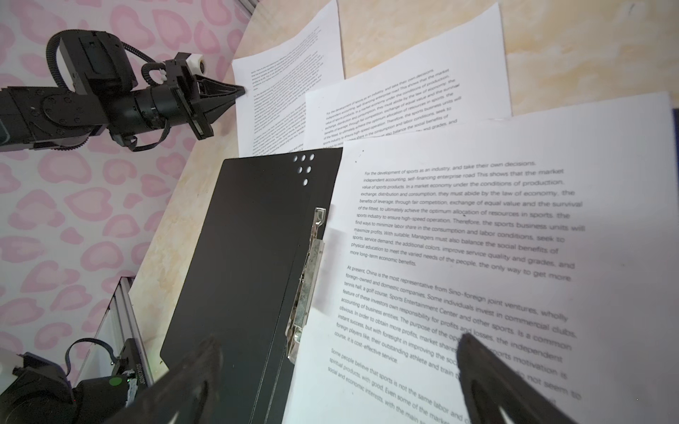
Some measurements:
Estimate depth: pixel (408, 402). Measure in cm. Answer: Around 15.2 centimeters.
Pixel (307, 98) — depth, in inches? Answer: Around 12.8 inches.
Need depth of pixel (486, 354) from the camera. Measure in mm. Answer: Around 79 millimeters.
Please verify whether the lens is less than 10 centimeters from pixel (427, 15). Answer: Nope.
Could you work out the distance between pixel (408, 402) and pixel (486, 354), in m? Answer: Around 0.101 meters.
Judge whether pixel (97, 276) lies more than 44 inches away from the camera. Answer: Nope.
